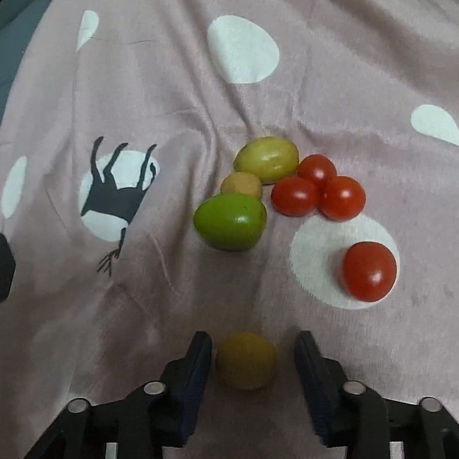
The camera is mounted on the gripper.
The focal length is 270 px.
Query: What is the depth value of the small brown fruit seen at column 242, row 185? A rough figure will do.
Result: 6 inches.
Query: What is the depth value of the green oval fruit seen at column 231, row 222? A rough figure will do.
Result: 6 inches.
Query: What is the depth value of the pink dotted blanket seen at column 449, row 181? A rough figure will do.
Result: 6 inches.
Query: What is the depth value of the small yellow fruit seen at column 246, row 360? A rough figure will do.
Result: 4 inches.
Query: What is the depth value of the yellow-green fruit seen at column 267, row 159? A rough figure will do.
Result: 7 inches.
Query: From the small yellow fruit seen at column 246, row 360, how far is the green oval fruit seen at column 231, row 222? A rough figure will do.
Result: 3 inches.
